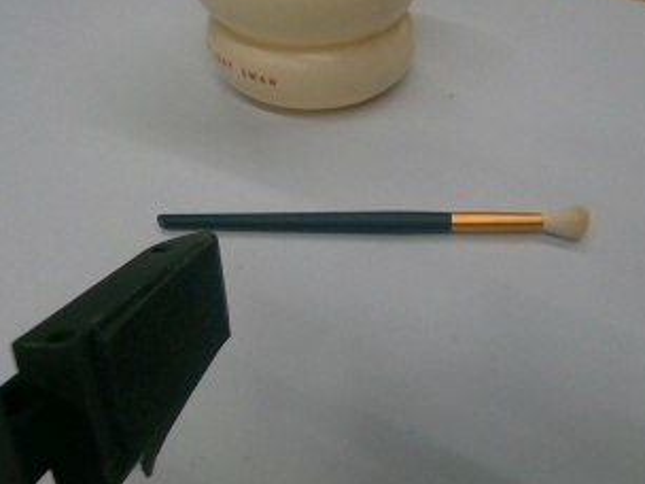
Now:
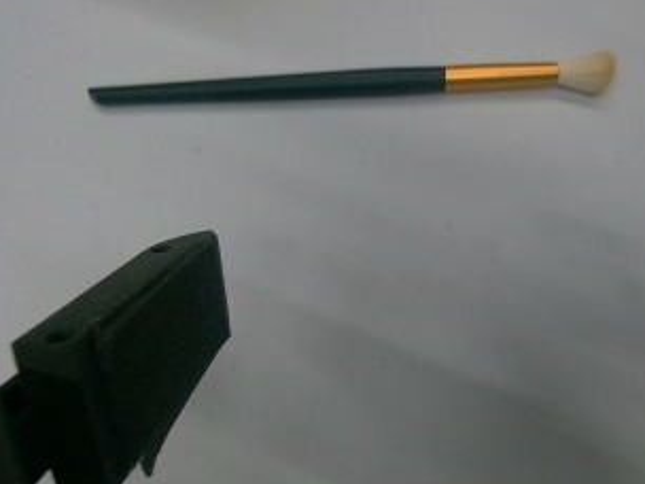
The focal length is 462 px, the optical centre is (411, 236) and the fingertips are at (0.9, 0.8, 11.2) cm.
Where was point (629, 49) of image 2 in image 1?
[600, 207]
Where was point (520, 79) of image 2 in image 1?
[512, 225]
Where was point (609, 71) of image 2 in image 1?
[585, 220]
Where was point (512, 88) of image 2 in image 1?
[506, 231]
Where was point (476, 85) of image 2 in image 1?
[476, 228]
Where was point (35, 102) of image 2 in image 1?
[113, 224]
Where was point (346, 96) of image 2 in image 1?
[369, 231]
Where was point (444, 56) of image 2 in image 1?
[451, 205]
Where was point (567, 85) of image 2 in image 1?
[551, 232]
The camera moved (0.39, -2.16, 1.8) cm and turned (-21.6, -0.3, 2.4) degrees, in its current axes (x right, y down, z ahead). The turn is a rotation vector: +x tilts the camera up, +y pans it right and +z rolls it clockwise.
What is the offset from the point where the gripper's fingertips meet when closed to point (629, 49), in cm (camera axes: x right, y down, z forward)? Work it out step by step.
Match in image 1: (600, 207)
Lens distortion: small
Corrected for the turn = (600, 207) rotated by (21.6, 0.3, -2.4) degrees = (618, 9)
Disparity in y = 9 - 49 = -40 px
Pixels from centre = 9 - 236 = -227 px
Depth = (focal length * move down - pixels from centre * move ahead) / disparity = (462 * (-2.16) - (-227) * 1.8) / (-40) = (-997.92 - (-408.6)) / (-40) = -589.32 / (-40) = 14.7 cm
Right of the camera = (x - centre x) * depth / focal length = (629 - 411) * 14.7 / 462 = 6.9 cm
Down from the camera = (y - centre y) * depth / focal length = (49 - 236) * 14.7 / 462 = -6.0 cm
From the fingertips = (right, down, depth) - fingertips = (6.9, -6.0, 14.7) - (0.9, 0.8, 11.2) = (6.0, -6.8, 3.5) cm
If I closed now, would that point be between the fingertips? no
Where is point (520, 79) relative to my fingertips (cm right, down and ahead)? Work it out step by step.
Match in image 1: (512, 225)
Lens distortion: small
Corrected for the turn = (512, 225) rotated by (21.6, 0.3, -2.4) degrees = (519, 35)
Disparity in y = 35 - 79 = -44 px
Pixels from centre = 35 - 236 = -201 px
Depth = (focal length * move down - pixels from centre * move ahead) / disparity = (462 * (-2.16) - (-201) * 1.8) / (-44) = (-997.92 - (-361.8)) / (-44) = -636.12 / (-44) = 14.5 cm
Right of the camera = (x - centre x) * depth / focal length = (520 - 411) * 14.5 / 462 = 3.4 cm
Down from the camera = (y - centre y) * depth / focal length = (79 - 236) * 14.5 / 462 = -4.9 cm
From the fingertips = (right, down, depth) - fingertips = (3.4, -4.9, 14.5) - (0.9, 0.8, 11.2) = (2.5, -5.7, 3.3) cm
If I closed now, would that point be between the fingertips? no
